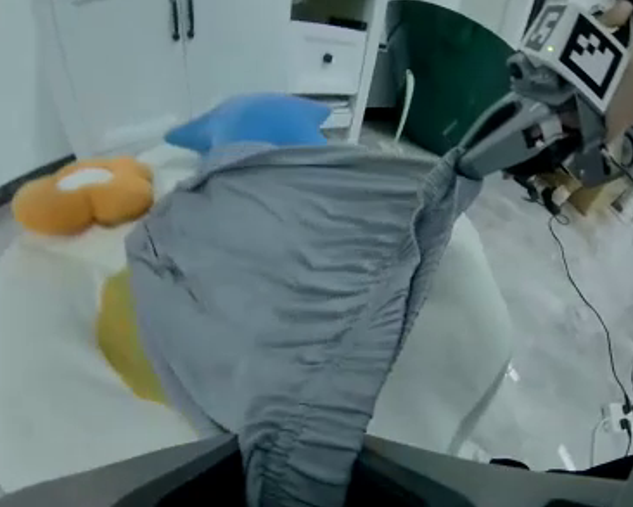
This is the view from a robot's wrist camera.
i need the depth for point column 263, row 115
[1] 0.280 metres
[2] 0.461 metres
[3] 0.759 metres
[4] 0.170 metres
2
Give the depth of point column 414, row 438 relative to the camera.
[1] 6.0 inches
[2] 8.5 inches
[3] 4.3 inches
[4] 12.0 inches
2
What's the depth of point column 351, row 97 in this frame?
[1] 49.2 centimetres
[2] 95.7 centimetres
2
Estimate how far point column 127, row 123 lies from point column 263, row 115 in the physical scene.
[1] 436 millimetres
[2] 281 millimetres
1
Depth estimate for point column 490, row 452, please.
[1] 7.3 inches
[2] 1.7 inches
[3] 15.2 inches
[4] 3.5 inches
3
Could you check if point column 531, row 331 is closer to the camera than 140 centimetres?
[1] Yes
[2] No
1
